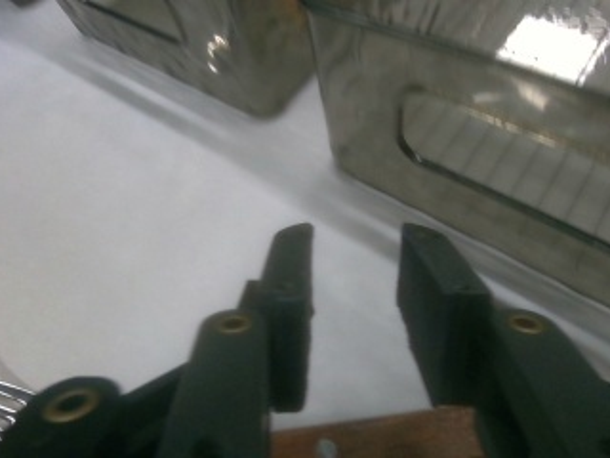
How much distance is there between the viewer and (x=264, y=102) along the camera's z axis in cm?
18.5

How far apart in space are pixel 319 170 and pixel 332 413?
0.10 metres

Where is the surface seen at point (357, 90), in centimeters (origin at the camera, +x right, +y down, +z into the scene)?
(1.6, -4.1, 12.4)

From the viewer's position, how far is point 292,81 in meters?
0.19

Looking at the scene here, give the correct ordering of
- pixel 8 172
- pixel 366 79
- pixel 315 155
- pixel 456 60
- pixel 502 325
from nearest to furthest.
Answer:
pixel 502 325 → pixel 456 60 → pixel 366 79 → pixel 315 155 → pixel 8 172

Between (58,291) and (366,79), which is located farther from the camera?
(58,291)

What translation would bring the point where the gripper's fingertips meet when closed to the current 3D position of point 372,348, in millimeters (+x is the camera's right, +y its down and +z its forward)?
(10, 34, 28)

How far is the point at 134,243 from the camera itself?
17.5 centimetres

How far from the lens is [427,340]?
0.08 metres

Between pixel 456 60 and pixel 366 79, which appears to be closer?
pixel 456 60

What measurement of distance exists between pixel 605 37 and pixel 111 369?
0.25 meters

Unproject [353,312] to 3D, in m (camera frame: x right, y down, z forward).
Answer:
(0.017, 0.029, 0.147)

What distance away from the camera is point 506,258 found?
14.6 centimetres

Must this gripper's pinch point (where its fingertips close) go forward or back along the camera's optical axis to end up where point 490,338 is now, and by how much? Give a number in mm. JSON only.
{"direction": "back", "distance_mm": 45}

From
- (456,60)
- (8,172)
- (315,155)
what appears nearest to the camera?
(456,60)

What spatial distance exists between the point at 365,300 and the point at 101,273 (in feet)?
0.35

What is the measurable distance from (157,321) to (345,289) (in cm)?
7.2

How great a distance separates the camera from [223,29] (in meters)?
0.15

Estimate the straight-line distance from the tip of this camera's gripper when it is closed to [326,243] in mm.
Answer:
49

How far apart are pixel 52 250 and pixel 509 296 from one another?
0.18 m

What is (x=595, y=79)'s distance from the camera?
0.17 m

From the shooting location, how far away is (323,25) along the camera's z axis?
0.11 m

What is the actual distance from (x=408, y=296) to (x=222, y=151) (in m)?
0.13

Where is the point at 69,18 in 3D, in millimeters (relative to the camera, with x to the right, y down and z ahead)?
(-133, -119, 237)

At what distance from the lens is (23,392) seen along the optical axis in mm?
152

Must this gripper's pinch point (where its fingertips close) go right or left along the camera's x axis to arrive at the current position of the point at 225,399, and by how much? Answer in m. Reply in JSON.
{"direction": "left", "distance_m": 0.023}

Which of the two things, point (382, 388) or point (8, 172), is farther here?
point (8, 172)
